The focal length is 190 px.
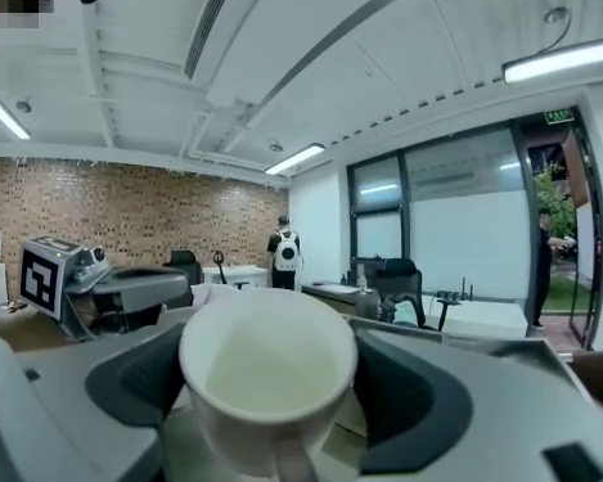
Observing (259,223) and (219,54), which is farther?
(259,223)

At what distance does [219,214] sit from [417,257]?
11.050 feet

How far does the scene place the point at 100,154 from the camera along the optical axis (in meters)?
1.92

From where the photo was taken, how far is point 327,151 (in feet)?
10.93

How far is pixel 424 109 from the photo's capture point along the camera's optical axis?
211.2cm

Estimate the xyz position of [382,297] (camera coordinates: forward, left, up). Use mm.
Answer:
(1870, -807, -558)

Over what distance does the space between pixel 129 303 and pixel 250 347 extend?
0.558 ft

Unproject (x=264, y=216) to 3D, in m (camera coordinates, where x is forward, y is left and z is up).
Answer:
(3.993, 0.776, 0.512)

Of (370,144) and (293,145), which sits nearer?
(370,144)

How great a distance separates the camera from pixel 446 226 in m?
2.41

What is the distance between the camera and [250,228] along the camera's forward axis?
12.441 feet

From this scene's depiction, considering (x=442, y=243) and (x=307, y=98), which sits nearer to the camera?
(x=307, y=98)

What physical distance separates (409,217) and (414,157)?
927 mm

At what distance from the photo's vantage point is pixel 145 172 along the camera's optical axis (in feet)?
8.16

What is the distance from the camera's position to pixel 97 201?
2.00 m

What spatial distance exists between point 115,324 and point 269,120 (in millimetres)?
2900

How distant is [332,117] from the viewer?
2.46 metres
